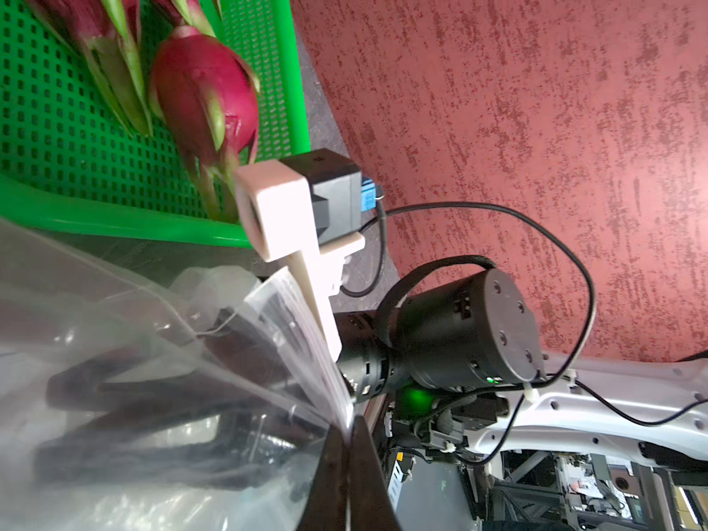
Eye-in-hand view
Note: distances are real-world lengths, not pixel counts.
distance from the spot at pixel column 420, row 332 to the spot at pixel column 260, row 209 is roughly 114mm
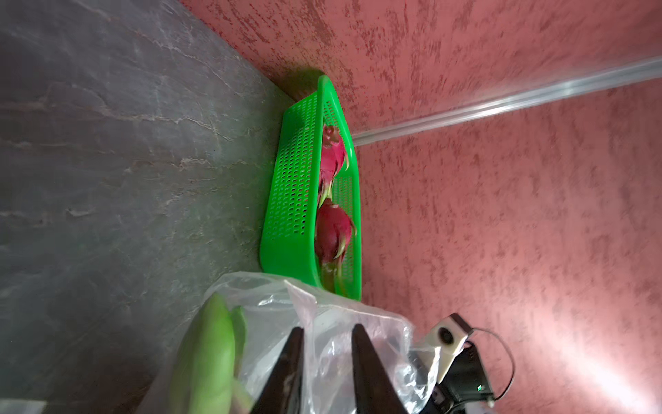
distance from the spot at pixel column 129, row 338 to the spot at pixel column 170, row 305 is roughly 34mm
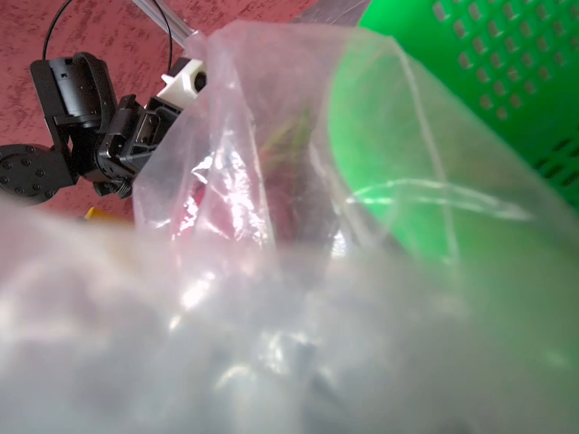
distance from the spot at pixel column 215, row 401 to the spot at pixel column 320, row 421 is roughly 28mm
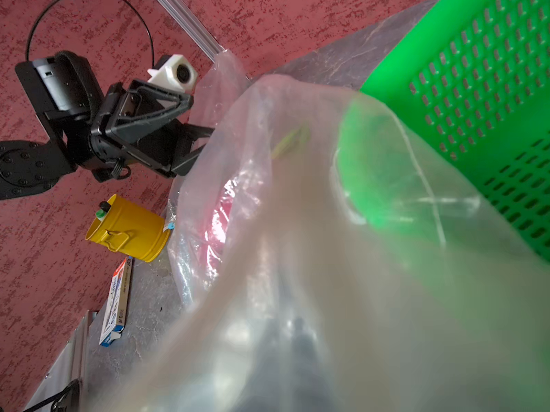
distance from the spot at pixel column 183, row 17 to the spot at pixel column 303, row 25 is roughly 348mm
